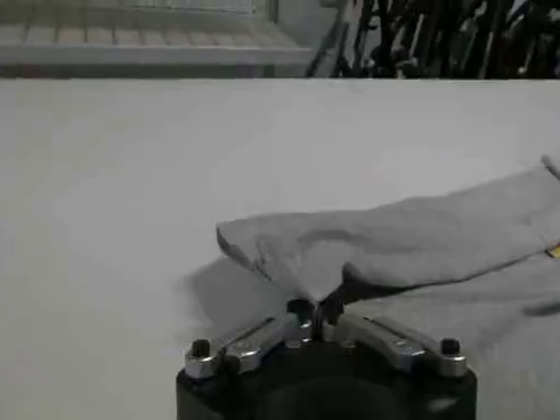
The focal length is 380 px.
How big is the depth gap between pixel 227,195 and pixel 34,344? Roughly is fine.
5 inches more distance.
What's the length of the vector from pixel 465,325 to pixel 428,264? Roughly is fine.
It's about 2 inches.
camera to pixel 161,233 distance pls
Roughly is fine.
Roughly 12 inches.
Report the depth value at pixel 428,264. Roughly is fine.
Pixel 428,264 sits about 11 inches away.
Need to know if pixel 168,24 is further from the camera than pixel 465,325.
yes
